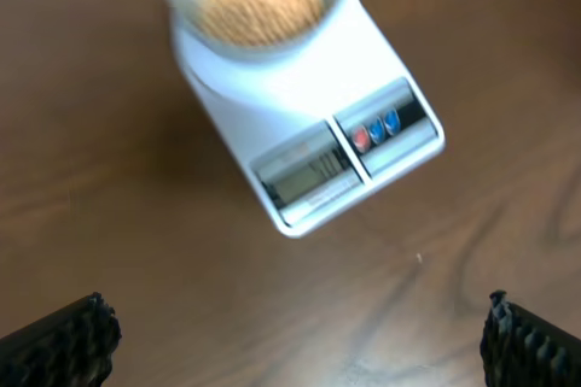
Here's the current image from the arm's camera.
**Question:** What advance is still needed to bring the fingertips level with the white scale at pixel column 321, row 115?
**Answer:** Close to 223 millimetres.

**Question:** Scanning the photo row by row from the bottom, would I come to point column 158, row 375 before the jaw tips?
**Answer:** Yes.

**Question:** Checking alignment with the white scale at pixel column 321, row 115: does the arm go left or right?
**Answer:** From what I can see, right.

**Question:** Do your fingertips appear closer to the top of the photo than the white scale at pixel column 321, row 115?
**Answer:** No.

